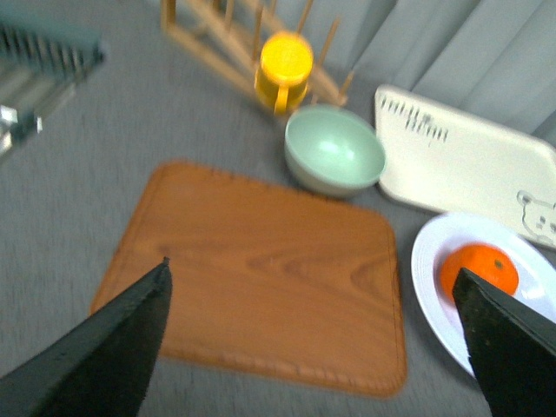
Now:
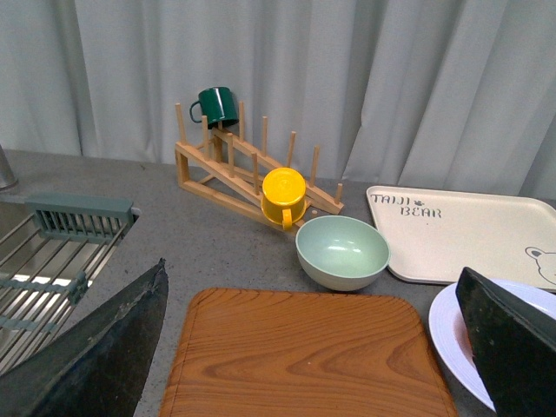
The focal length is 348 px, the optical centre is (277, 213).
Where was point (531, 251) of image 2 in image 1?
[522, 195]
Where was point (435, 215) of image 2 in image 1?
[441, 134]
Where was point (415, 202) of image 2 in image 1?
[425, 115]
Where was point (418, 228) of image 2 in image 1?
[419, 144]
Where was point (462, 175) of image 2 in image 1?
[484, 97]
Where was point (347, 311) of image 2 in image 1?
[323, 217]
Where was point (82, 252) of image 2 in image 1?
[34, 82]
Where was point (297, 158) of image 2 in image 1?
[310, 27]
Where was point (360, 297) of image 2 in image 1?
[339, 206]
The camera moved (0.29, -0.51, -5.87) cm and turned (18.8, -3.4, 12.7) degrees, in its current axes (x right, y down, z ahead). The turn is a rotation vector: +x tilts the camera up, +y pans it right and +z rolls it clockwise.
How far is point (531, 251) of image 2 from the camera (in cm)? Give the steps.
Same point in image 1: (522, 195)
Lens distortion: small
With the camera's turn undone = (522, 195) rotated by (-18.8, 3.4, -12.7) degrees = (560, 252)
Parallax in x = 560 - 531 = 29 px
Pixels from centre = 560 - 277 = 283 px
Depth = (focal length * move right - pixels from centre * move ahead) / parallax = (348 * 0.29 - 283 * (-5.87)) / 29 = (100.92 - (-1661.21)) / 29 = 1762.13 / 29 = 60.8 cm
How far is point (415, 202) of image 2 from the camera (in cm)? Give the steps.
Same point in image 1: (425, 115)
Lens distortion: small
With the camera's turn undone = (425, 115) rotated by (-18.8, 3.4, -12.7) degrees = (429, 199)
Parallax in x = 429 - 415 = 14 px
Pixels from centre = 429 - 277 = 152 px
Depth = (focal length * move right - pixels from centre * move ahead) / parallax = (348 * 0.29 - 152 * (-5.87)) / 14 = (100.92 - (-892.24)) / 14 = 993.16 / 14 = 70.9 cm
